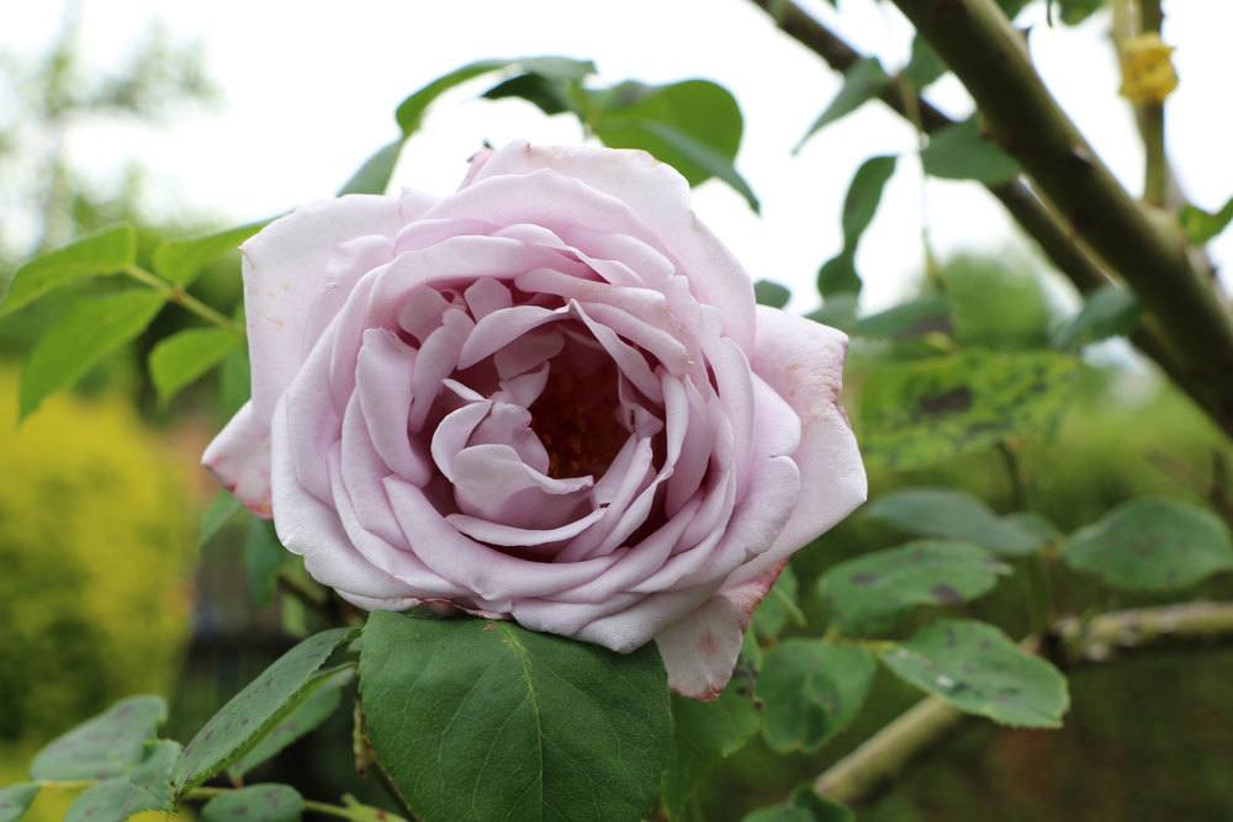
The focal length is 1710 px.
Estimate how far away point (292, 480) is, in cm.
21.6
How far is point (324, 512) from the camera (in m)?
0.216
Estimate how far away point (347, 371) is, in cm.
21.6
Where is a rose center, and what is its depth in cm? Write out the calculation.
Position in the image: (578, 422)
Edges: (578, 374), (578, 476)
Size in pixels = 476 − 374 = 102 px
Actual size ≈ 1.4 cm
Distance from the camera = focal length × actual size ÷ size in pixels = 1710 × 1.4 ÷ 102 = 23.5 cm
